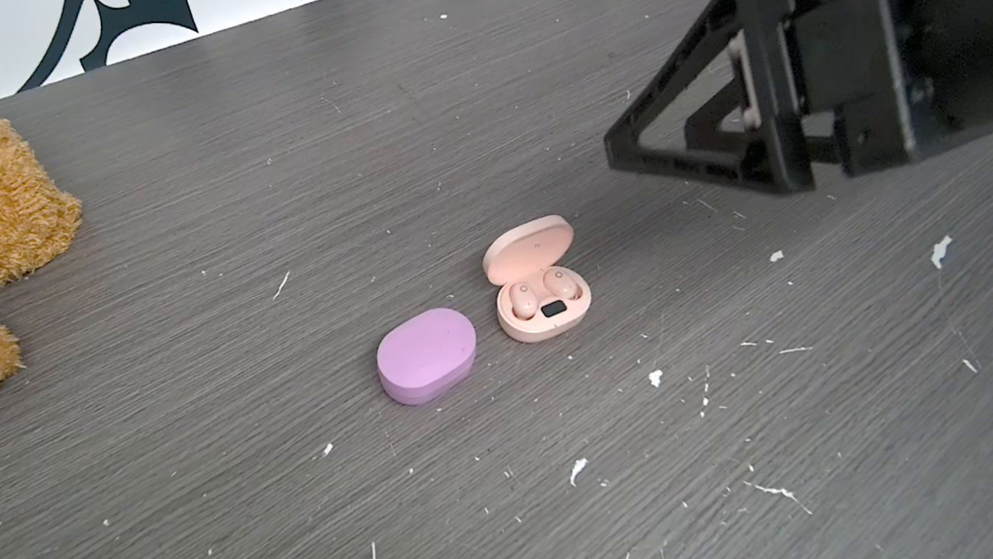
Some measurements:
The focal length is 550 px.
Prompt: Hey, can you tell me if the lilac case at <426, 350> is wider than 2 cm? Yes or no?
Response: Yes

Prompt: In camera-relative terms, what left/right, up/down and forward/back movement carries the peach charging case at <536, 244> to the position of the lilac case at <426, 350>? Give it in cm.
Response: 6.7 cm to the left, then 5.8 cm down, then 2.6 cm back

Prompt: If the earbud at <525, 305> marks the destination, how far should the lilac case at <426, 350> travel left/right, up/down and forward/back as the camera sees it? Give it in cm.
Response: 6.0 cm to the right, then 2.3 cm up, then 2.3 cm forward

